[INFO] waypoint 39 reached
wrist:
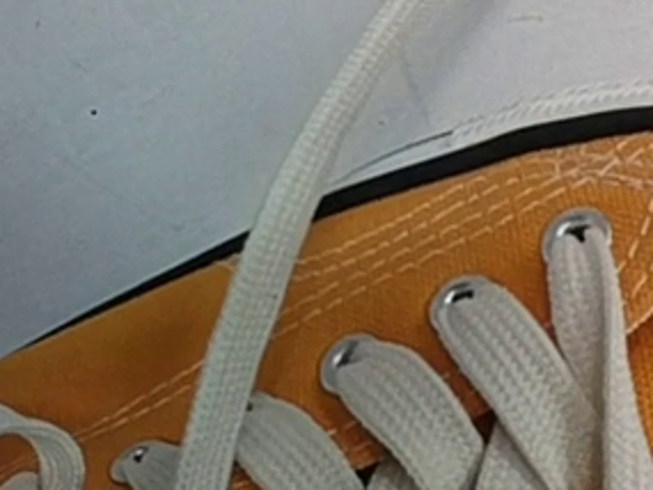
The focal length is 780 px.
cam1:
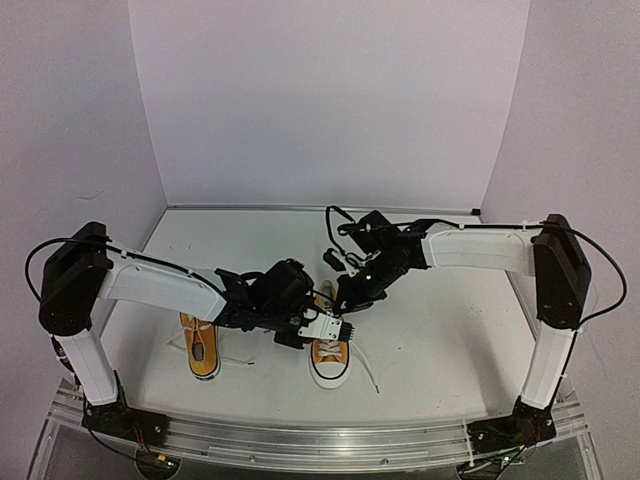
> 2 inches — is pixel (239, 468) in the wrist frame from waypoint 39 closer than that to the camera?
no
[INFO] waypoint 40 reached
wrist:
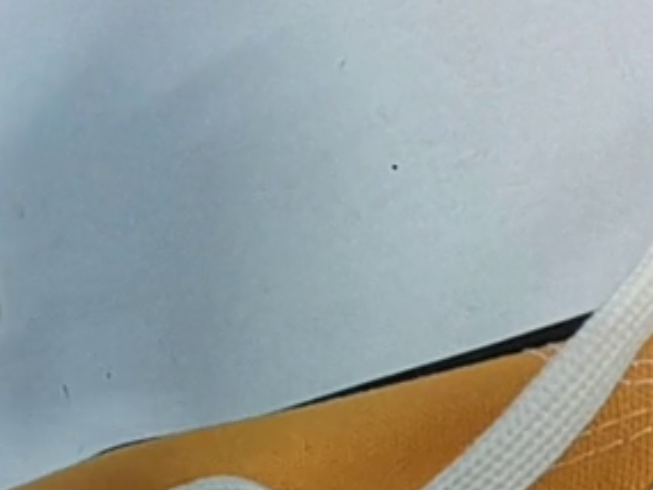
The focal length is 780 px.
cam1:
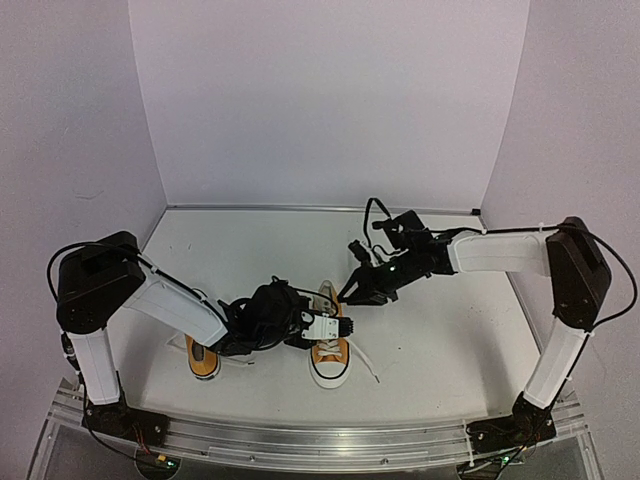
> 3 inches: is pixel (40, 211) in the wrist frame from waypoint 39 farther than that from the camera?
yes
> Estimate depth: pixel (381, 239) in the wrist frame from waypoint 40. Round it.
7 inches
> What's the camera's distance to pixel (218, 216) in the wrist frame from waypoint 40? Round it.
8 inches
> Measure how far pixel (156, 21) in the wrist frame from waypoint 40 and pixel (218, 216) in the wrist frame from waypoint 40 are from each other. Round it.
3 inches
